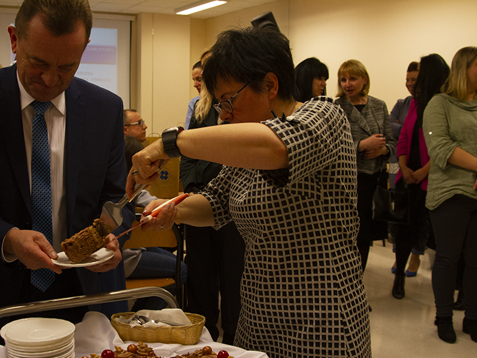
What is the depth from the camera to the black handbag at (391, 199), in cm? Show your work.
Edges: (383, 174), (383, 221)
Actual size across the line of sight ≈ 36.0 cm
Size in the image = 221 - 174 = 47 px
Focal length ≈ 470 px
Distance = focal length * actual size / size in the image = 470 * 36.0 / 47 = 360.0 cm
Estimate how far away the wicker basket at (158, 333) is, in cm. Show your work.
Edges: (111, 323), (204, 325)
Actual size across the line of sight ≈ 25.9 cm
Size in the image = sqrt((204 - 111)^2 + (325 - 323)^2) = 93 px
Distance = focal length * actual size / size in the image = 470 * 25.9 / 93 = 130.9 cm
